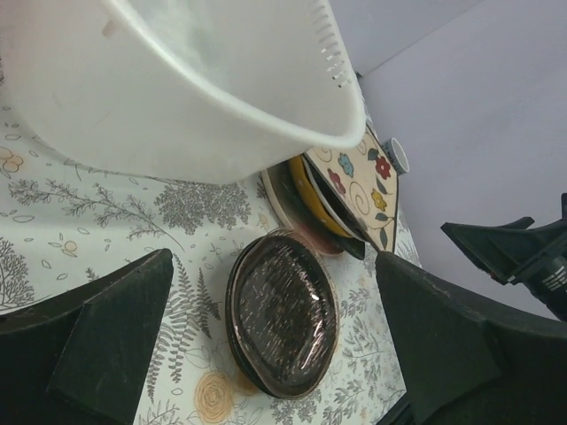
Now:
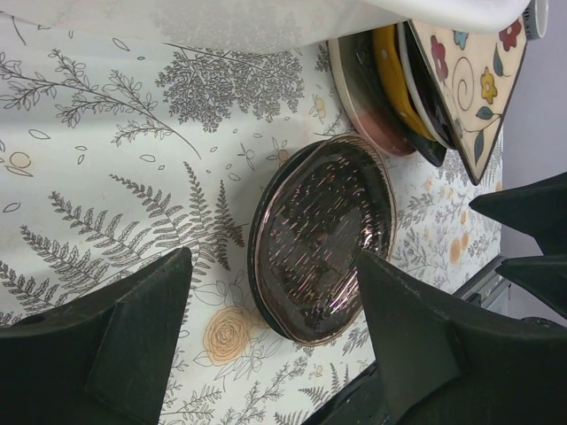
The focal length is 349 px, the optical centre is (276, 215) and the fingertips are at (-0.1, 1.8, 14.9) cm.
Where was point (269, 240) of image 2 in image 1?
[239, 306]
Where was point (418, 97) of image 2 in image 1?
[331, 208]
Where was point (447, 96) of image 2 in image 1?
[348, 203]
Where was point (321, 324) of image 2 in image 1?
[293, 384]
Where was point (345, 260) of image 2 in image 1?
[302, 332]
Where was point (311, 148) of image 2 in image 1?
[261, 238]
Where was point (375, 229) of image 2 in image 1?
[321, 305]
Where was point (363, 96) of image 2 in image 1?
[294, 213]
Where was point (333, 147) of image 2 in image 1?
[277, 238]
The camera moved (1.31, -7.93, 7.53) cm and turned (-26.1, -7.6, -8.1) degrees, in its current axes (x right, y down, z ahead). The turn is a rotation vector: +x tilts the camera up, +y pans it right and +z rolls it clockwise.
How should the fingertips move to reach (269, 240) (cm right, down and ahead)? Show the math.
Match in image 1: (239, 306)
Lens distortion: small
Corrected for the turn = (239, 306) rotated by (26.1, 7.6, 8.1) degrees = (285, 142)
Disparity in y = 142 - 240 = -98 px
Pixels from centre = 142 - 215 = -73 px
Depth = (focal length * move down - pixels from centre * move ahead) / disparity = (349 * (-7.93) - (-73) * 7.53) / (-98) = (-2767.57 - (-549.69)) / (-98) = -2217.88 / (-98) = 22.6 cm
Right of the camera = (x - centre x) * depth / focal length = (269 - 276) * 22.6 / 349 = -0.5 cm
Down from the camera = (y - centre y) * depth / focal length = (240 - 215) * 22.6 / 349 = 1.6 cm
From the fingertips = (right, down, depth) - fingertips = (-0.5, 1.6, 22.6) - (-0.1, 1.8, 14.9) = (-0.4, -0.2, 7.7) cm
Would the fingertips close on that exact spot? no
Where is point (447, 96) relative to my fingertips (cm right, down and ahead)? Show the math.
Match in image 1: (348, 203)
Lens distortion: small
Corrected for the turn = (348, 203) rotated by (26.1, 7.6, 8.1) degrees = (425, 42)
Disparity in y = 42 - 96 = -54 px
Pixels from centre = 42 - 215 = -173 px
Depth = (focal length * move down - pixels from centre * move ahead) / disparity = (349 * (-7.93) - (-173) * 7.53) / (-54) = (-2767.57 - (-1302.69)) / (-54) = -1464.88 / (-54) = 27.1 cm
Right of the camera ~ 13.5 cm
Down from the camera ~ -9.5 cm
From the fingertips = (right, down, depth) - fingertips = (13.5, -9.5, 27.1) - (-0.1, 1.8, 14.9) = (13.6, -11.3, 12.2) cm
Would the fingertips close on that exact spot? no
